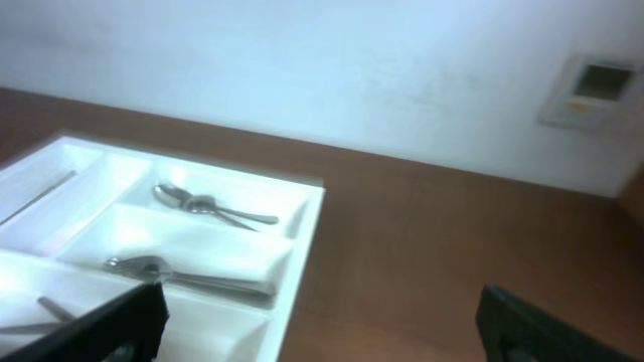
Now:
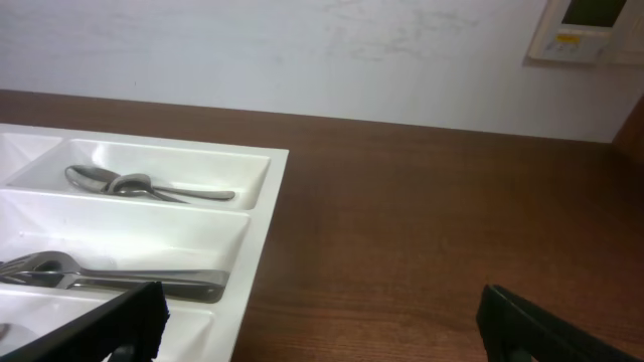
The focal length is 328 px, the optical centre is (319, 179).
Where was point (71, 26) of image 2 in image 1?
[154, 59]
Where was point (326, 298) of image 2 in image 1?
[344, 312]
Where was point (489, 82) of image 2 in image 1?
[503, 135]
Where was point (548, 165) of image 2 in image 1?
[547, 215]
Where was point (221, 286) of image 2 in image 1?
[268, 294]
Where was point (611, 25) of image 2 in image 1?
[616, 99]
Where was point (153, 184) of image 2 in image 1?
[217, 205]
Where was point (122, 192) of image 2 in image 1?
[194, 211]
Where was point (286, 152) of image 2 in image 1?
[321, 190]
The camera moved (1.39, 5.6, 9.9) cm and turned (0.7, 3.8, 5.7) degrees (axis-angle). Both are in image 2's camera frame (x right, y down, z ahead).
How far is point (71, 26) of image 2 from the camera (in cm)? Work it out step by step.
Match in image 1: (154, 59)
Lens distortion: small
Corrected for the turn = (154, 59) rotated by (-0.7, -3.8, -5.7) degrees = (115, 78)
Parallax in y = 78 - 26 = 52 px
Pixels from centre = 78 - 179 = -101 px
Depth = (focal length * move down - pixels from centre * move ahead) / parallax = (328 * 5.6 - (-101) * 9.9) / 52 = (1836.8 - (-999.9)) / 52 = 2836.7 / 52 = 54.6 cm
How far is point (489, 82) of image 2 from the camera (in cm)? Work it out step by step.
Match in image 1: (503, 135)
Lens distortion: small
Corrected for the turn = (503, 135) rotated by (-0.7, -3.8, -5.7) degrees = (470, 124)
Parallax in y = 124 - 82 = 42 px
Pixels from centre = 124 - 179 = -55 px
Depth = (focal length * move down - pixels from centre * move ahead) / parallax = (328 * 5.6 - (-55) * 9.9) / 42 = (1836.8 - (-544.5)) / 42 = 2381.3 / 42 = 56.7 cm
